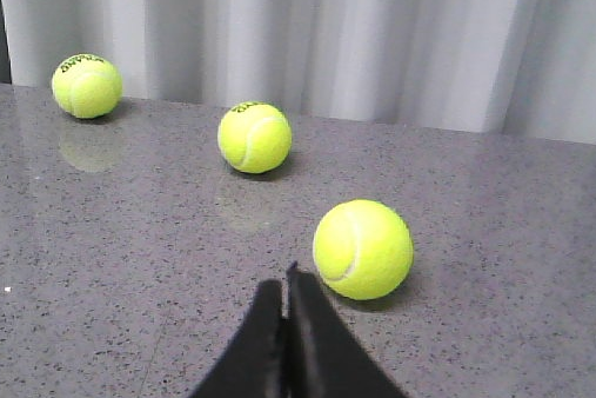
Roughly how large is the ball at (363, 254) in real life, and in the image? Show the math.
Actual size ≈ 6.5 cm
Opposite edges: (350, 201), (374, 298)
Apparent size = √((374 - 350)² + (298 - 201)²) = 100 px
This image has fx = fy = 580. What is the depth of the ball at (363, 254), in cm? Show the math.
Distance from the camera = focal length × actual size / apparent size = 580 × 6.5 / 100 = 37.7 cm
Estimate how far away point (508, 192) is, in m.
0.556
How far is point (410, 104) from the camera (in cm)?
70.1
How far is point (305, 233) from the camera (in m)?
0.466
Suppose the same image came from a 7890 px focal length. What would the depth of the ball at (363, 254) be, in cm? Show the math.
Distance from the camera = focal length × actual size / apparent size = 7890 × 6.5 / 100 = 512.9 cm
